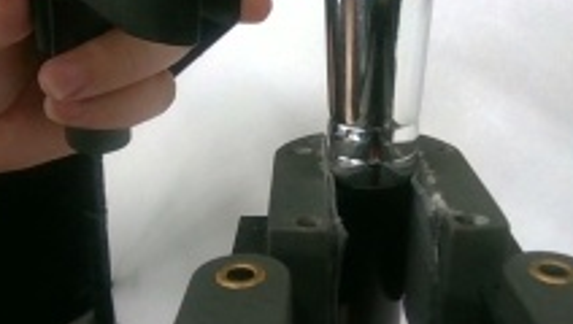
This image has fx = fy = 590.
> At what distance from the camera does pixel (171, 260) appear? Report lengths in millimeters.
Close to 322 mm.
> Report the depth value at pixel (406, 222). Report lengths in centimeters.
9.5 cm.
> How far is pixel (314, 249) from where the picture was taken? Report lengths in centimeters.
Estimated at 8.0 cm.
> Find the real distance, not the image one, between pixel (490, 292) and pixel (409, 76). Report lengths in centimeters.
I'd say 3.4 cm.
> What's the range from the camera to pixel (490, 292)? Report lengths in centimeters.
Maybe 7.7 cm.
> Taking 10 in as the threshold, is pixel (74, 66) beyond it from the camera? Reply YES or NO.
NO
